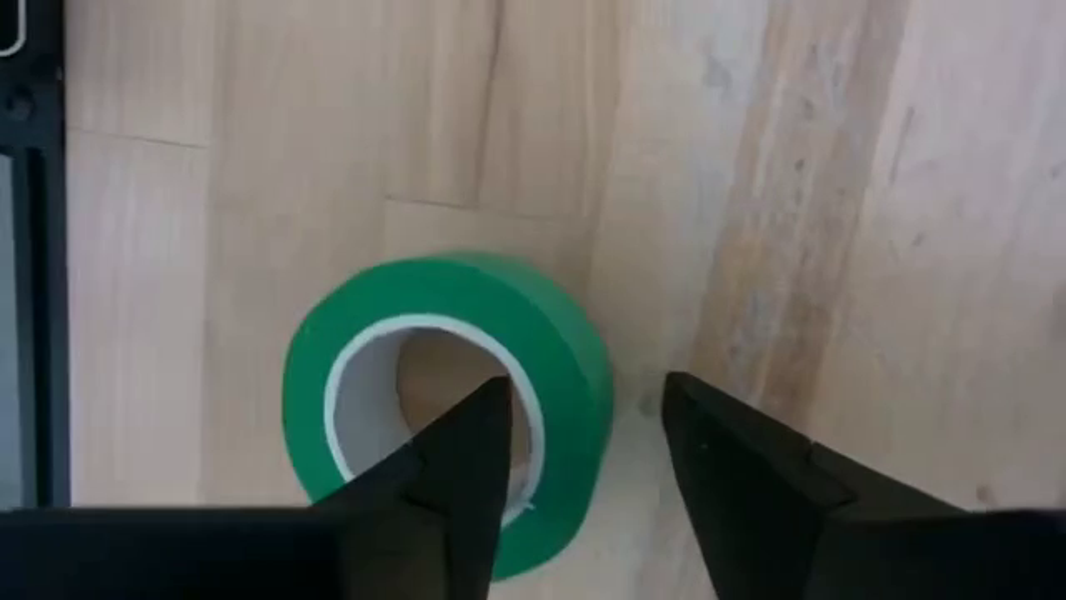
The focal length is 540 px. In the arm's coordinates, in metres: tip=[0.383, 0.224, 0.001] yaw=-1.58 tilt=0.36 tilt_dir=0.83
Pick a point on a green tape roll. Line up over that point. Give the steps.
Green tape roll: pixel (472, 294)
Where the gripper would land: (586, 394)
Gap right in the picture ≈ -0.012 m
Gap up in the picture ≈ 0.023 m
Picture right, in the arm's axes = (cos(yaw), sin(yaw)) = (cos(-1.58), sin(-1.58)) = (-0.009, -1.000)
Picture up, in the arm's axes = (-sin(yaw), cos(yaw)) = (1.000, -0.009)
Move = gap right × picture right + gap up × picture up = -0.012 × (-0.009, -1.000) + 0.023 × (1.000, -0.009) = (0.023, 0.012) m
Goal = tip + move = (0.383, 0.224) + (0.023, 0.012) = (0.406, 0.236) m
Distance to move = √(0.023² + 0.012²) = 0.026 m
Lined up before the move (within 0.02 m)? 0.026 ≥ 0.02, so no
